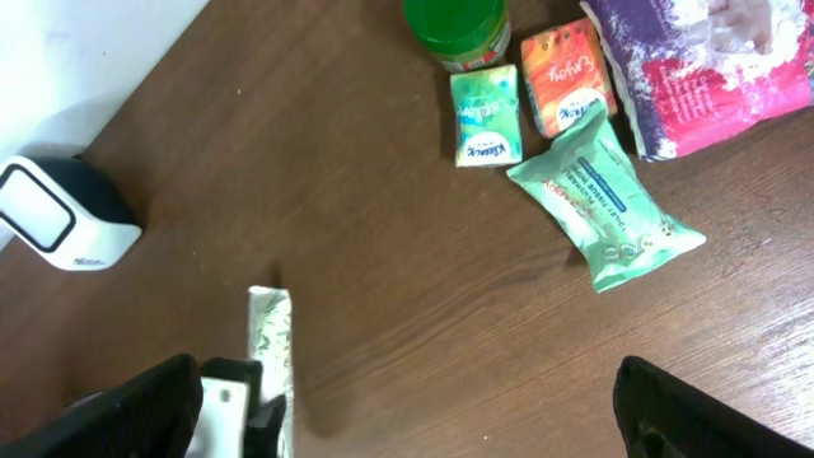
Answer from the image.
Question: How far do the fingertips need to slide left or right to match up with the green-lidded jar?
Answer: right 1.5 in

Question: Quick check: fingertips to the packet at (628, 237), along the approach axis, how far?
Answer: 7.5 in

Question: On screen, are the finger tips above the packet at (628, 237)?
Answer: no

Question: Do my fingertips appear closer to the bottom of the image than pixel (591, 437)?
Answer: no

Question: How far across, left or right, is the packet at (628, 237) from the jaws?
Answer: right 6.2 in

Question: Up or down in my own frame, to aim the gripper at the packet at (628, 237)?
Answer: down

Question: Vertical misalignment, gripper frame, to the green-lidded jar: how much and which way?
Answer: up 3.1 in

